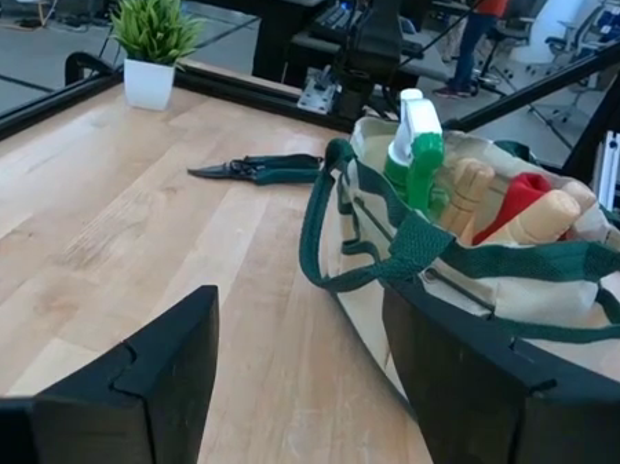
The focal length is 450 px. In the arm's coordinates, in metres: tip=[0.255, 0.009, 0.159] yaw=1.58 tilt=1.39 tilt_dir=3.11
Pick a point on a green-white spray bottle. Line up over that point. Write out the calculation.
Green-white spray bottle: pixel (414, 148)
Going straight down, the gripper lands: below the picture
Offset right in the picture: about 0.069 m
Offset up in the picture: about 0.128 m
Picture right, in the arm's axes = (cos(yaw), sin(yaw)) = (cos(1.58), sin(1.58)) = (-0.009, 1.000)
Picture up, in the arm's axes = (-sin(yaw), cos(yaw)) = (-1.000, -0.009)
Move = offset right * picture right + offset up * picture up = 0.069 * (-0.009, 1.000) + 0.128 * (-1.000, -0.009) = (-0.129, 0.068) m
Goal = tip + move = (0.255, 0.009) + (-0.129, 0.068) = (0.126, 0.077) m
Distance to move = sqrt((-0.129)^2 + 0.068^2) = 0.146 m
Already lined up (within 0.02 m)? 0.146 >= 0.02, so no
